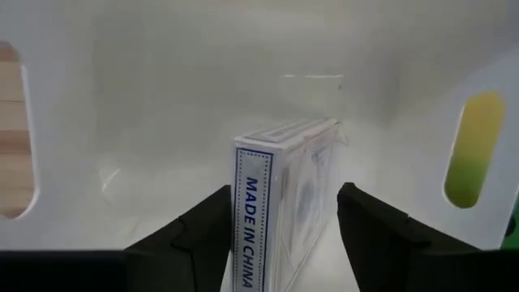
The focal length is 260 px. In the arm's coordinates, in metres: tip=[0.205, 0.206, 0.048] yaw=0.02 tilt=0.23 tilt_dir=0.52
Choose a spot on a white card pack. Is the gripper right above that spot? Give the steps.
White card pack: pixel (272, 202)
Where the gripper would land: (259, 157)
Gap right in the picture ≈ -0.012 m (as if seen from straight overhead; perspective puts the point's pixel right of the landing spot)
Gap up in the picture ≈ 0.007 m (as if seen from straight overhead; perspective puts the point's pixel below the landing spot)
Picture right, in the arm's axes = (cos(yaw), sin(yaw)) = (cos(0.02), sin(0.02)) = (1.000, 0.020)
Picture up, in the arm's axes = (-sin(yaw), cos(yaw)) = (-0.020, 1.000)
Move = gap right * picture right + gap up * picture up = -0.012 * (1.000, 0.020) + 0.007 * (-0.020, 1.000) = (-0.012, 0.007) m
Target = tip + move = (0.205, 0.206) + (-0.012, 0.007) = (0.193, 0.213) m
Length of the move = sqrt((-0.012)^2 + 0.007^2) = 0.014 m
Lined up (within 0.02 m)? 0.014 < 0.02, so yes
